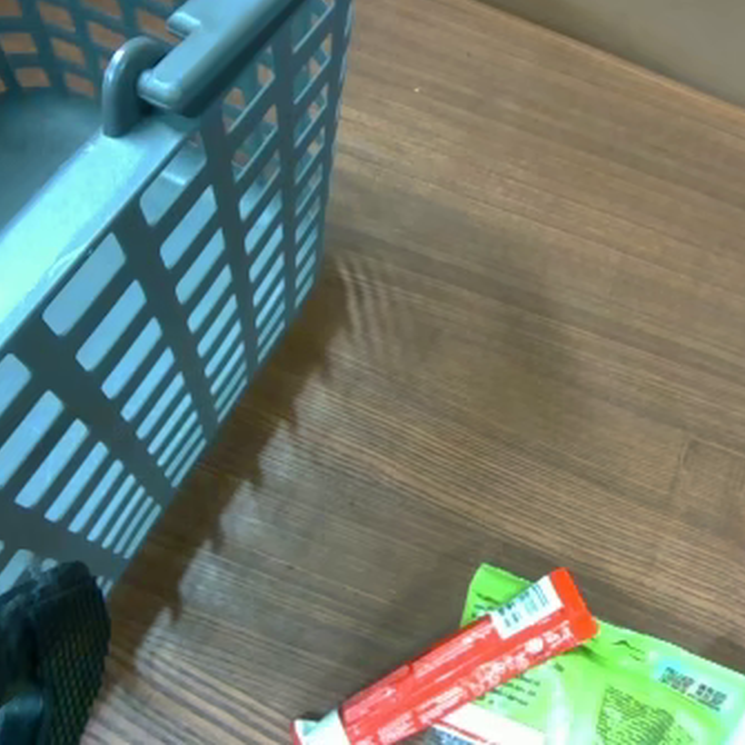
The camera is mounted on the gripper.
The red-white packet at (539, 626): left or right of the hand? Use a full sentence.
Horizontally, the red-white packet at (539, 626) is offset from the gripper to the right.

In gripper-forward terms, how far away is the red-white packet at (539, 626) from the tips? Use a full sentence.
Along the gripper's pointing direction, the red-white packet at (539, 626) lies ahead of the fingertips by 17.5 centimetres.

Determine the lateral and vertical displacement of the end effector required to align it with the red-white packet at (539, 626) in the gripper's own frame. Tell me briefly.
The gripper should go 3.3 centimetres right and 19.4 centimetres down.

